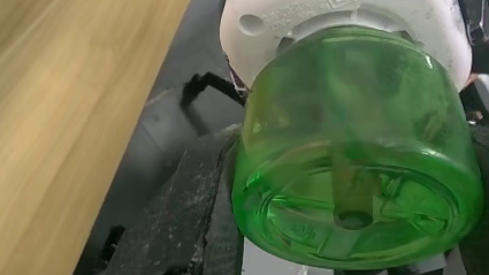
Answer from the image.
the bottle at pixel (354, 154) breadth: 4 cm
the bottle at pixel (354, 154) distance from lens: 7 cm
